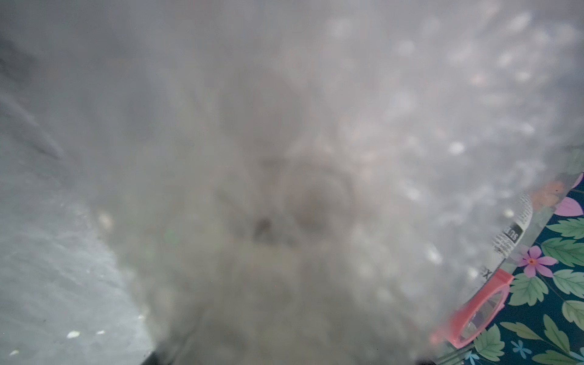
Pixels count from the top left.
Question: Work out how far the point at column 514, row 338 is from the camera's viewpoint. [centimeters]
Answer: 40.7cm

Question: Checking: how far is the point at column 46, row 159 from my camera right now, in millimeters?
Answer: 79mm

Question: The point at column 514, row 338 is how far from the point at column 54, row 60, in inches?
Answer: 28.3in

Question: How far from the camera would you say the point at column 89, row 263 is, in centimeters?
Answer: 9.6cm

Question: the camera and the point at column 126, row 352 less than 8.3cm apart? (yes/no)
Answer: no

